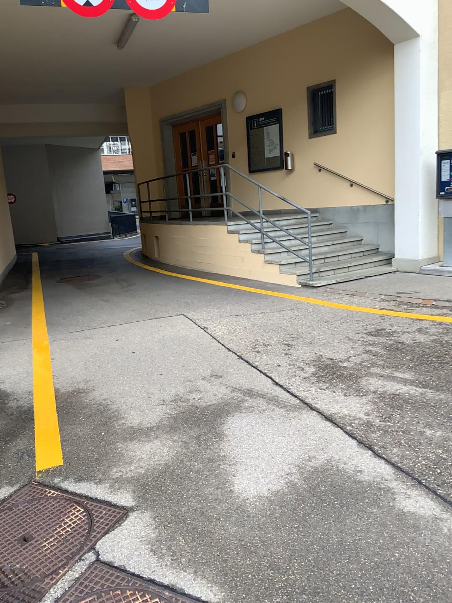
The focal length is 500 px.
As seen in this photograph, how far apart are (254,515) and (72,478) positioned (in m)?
1.08

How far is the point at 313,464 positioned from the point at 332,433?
1.19ft

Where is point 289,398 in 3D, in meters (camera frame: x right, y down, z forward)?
(0.47, 0.74, 3.61)

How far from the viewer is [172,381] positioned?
4.04 m

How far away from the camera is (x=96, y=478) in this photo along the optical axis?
2.79m

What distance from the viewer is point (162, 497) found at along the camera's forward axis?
2578 mm

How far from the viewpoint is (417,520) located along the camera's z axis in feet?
7.49

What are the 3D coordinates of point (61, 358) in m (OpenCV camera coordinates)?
(-1.54, 0.59, 4.70)

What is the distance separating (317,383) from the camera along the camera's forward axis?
150 inches

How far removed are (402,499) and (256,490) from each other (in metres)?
0.72

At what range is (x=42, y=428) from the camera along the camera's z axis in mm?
2820

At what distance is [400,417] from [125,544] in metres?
1.88

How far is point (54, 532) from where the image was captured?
238 cm

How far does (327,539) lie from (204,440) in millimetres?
1087

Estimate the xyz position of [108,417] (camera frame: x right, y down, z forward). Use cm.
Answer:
(-82, 85, 350)

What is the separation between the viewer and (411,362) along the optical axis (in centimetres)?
411

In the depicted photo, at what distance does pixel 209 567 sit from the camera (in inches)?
82.2
